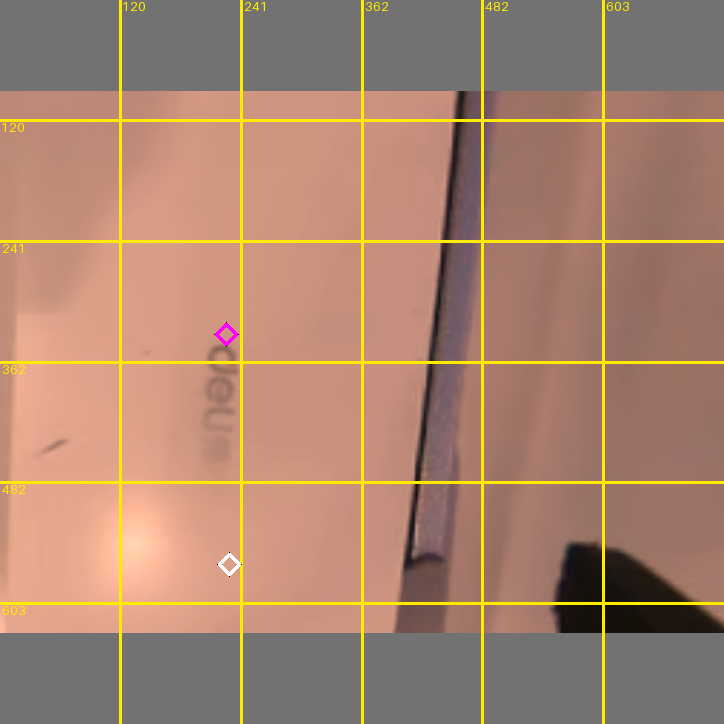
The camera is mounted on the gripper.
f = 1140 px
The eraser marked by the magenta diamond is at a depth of 16.7 centimeters.
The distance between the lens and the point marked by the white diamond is 17.6 centimeters.
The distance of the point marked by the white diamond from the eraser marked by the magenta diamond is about 3.7 centimeters.
